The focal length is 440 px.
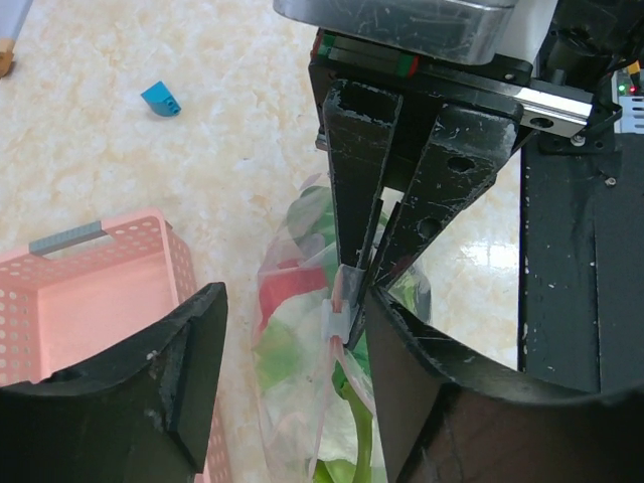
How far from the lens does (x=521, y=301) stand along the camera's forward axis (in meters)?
0.43

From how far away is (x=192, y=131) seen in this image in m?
0.53

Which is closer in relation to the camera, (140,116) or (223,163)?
(223,163)

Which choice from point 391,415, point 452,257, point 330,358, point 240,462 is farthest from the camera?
point 452,257

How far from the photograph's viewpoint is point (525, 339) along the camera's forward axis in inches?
16.53

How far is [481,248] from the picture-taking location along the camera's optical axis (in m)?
0.45

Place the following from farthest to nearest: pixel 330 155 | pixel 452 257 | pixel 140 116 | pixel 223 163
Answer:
pixel 140 116 → pixel 223 163 → pixel 452 257 → pixel 330 155

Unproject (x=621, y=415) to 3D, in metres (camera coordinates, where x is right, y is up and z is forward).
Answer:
(0.025, -0.014, 0.038)

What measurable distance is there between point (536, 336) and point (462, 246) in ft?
0.35

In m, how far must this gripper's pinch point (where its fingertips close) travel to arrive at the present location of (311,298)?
0.09

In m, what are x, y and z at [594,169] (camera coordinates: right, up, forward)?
(0.275, 0.073, 0.457)

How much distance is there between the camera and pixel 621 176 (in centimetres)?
45.1

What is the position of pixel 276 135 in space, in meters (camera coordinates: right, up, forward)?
(-0.055, 0.127, 0.518)

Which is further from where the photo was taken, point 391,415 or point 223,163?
point 223,163

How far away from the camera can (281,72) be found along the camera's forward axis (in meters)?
0.55

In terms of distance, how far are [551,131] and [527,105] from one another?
0.040 ft

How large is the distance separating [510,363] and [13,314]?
50.8cm

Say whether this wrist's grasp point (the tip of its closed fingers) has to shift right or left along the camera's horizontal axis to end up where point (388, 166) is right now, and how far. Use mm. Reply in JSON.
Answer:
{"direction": "right", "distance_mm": 34}

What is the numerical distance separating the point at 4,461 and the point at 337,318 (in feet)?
0.51

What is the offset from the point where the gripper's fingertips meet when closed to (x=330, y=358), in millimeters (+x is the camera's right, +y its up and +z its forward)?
(14, -36, 58)

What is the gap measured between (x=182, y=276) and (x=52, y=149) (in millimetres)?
296

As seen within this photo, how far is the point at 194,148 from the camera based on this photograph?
52.5cm

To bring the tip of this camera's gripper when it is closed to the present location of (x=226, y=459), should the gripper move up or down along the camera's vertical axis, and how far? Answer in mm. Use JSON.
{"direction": "down", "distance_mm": 190}

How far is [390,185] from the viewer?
0.523 ft

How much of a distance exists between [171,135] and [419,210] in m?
0.46

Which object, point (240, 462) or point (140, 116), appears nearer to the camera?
point (240, 462)

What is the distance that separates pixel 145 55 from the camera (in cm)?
58.1
